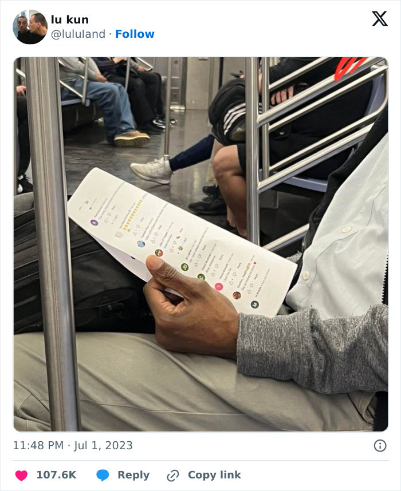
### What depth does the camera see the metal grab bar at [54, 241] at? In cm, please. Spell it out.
One hundred five centimetres.

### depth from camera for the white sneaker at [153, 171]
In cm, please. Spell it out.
Four hundred sixty centimetres.

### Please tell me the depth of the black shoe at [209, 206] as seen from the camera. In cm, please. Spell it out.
Four hundred fifteen centimetres.

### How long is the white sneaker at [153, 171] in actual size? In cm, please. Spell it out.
Twenty-four centimetres.

